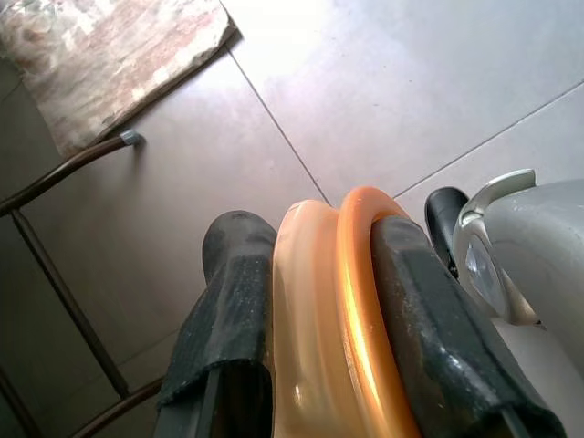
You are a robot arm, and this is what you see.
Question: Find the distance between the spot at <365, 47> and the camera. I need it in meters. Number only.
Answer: 0.57

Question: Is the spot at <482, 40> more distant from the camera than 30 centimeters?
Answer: Yes

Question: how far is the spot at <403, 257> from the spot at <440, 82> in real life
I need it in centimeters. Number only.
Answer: 57

